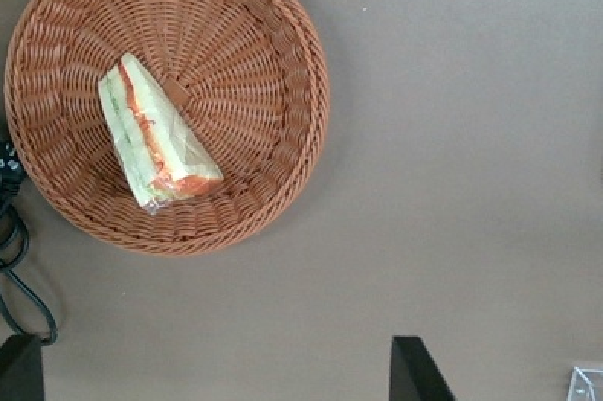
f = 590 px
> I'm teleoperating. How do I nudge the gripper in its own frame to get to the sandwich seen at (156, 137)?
Approximately 7.6 cm left, 1.2 cm up and 33.7 cm forward.
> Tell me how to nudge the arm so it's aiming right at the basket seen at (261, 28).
About 1.1 cm right and 10.5 cm up.
